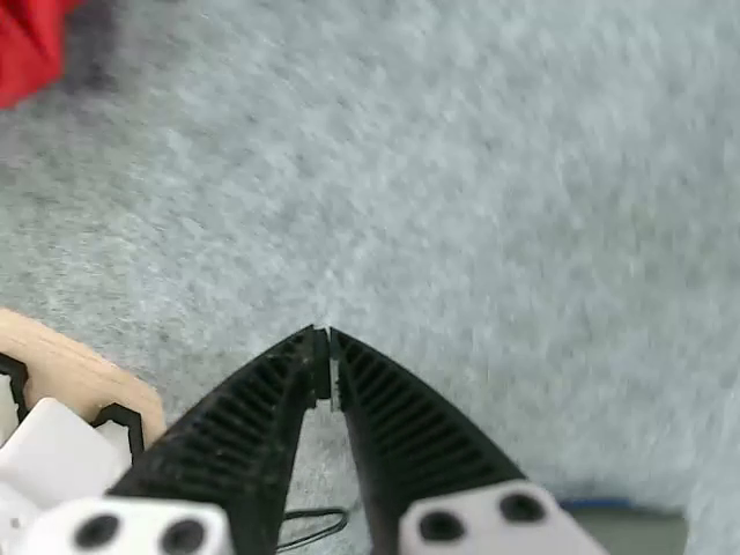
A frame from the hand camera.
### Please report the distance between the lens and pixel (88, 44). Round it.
0.19 m

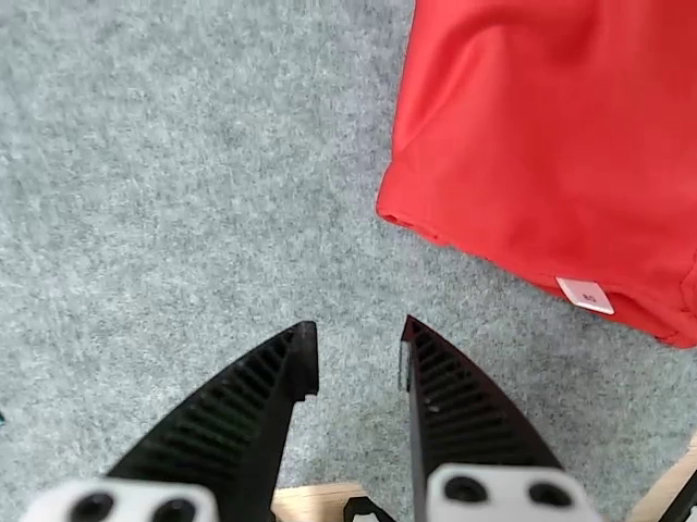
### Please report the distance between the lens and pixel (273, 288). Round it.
0.22 m

